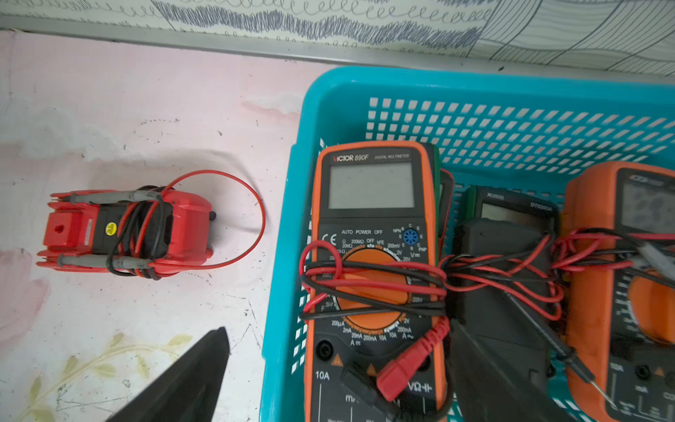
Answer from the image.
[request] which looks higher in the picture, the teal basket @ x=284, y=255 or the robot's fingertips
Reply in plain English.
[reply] In the picture, the teal basket @ x=284, y=255 appears higher than the robot's fingertips.
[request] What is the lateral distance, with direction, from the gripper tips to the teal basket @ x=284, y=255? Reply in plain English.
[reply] The side-to-side move that centers the gripper on the teal basket @ x=284, y=255 is 35 millimeters to the left.
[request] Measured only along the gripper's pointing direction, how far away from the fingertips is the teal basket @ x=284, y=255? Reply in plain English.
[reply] Moving straight along its axis, the tool tip reaches the level of the teal basket @ x=284, y=255 after 71 millimeters.
